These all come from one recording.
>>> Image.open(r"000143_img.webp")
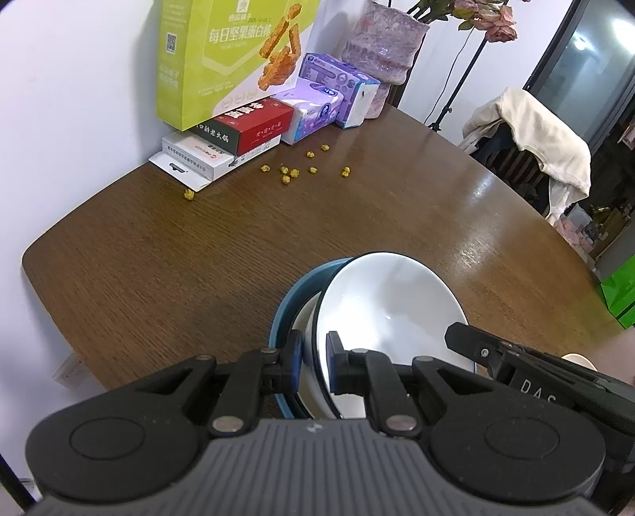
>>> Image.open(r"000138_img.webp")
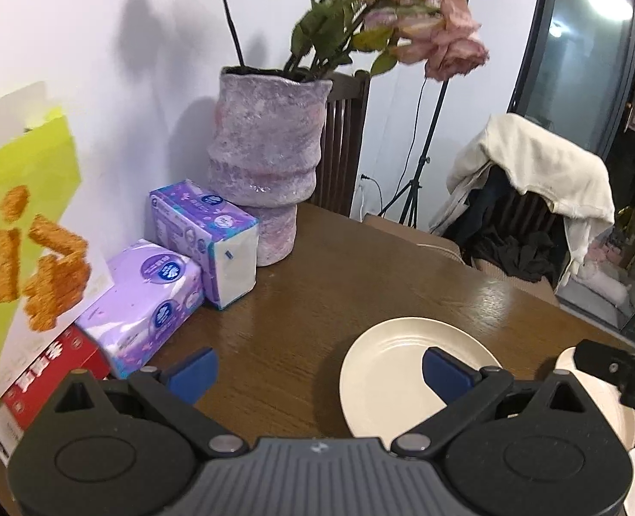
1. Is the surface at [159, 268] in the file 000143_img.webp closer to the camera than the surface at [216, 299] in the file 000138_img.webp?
yes
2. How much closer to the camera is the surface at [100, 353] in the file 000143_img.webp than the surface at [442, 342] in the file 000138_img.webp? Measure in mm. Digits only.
169
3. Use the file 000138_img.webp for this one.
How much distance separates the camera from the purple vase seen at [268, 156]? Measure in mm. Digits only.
321
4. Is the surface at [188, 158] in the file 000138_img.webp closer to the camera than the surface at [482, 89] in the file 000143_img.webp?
yes
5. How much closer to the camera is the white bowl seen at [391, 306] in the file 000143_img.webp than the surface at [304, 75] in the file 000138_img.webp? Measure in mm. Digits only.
100
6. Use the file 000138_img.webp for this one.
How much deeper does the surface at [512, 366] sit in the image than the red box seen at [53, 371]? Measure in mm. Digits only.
162
